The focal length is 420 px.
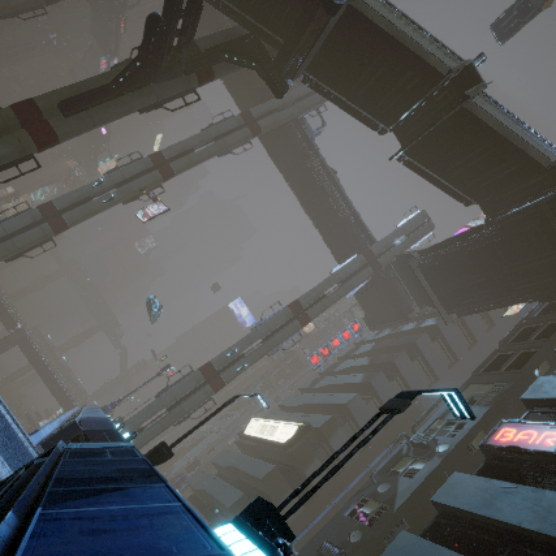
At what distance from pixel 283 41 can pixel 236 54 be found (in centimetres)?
286

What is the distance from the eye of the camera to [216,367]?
1176 inches

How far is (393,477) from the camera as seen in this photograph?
19.2 metres

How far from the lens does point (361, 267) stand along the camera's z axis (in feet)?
124

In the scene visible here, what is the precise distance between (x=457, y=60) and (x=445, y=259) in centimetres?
1251

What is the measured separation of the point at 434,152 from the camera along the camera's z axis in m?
25.4

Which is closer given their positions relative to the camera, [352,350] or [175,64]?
[175,64]

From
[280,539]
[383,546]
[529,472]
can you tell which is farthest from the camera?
[383,546]

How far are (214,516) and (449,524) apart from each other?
22.2 m

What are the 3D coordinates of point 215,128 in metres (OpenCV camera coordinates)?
(-5.27, -11.83, 35.32)

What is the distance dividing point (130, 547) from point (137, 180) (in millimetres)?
32259

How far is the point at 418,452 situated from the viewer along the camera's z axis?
20.1 meters

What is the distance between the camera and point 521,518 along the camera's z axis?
11617 millimetres

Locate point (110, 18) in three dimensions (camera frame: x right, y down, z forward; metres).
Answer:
(-21.31, -31.84, 54.95)

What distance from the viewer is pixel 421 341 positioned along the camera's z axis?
37.3m

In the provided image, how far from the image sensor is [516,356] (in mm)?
24076

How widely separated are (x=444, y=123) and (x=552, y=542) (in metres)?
19.5

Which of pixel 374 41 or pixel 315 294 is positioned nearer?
pixel 374 41

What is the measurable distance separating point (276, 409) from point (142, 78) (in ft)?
157

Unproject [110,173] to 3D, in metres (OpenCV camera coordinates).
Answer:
(-12.39, -7.42, 30.63)

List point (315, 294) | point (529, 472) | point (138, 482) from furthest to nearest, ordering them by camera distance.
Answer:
point (315, 294) > point (529, 472) > point (138, 482)

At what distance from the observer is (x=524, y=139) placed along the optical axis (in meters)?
23.9

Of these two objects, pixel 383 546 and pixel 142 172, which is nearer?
pixel 383 546
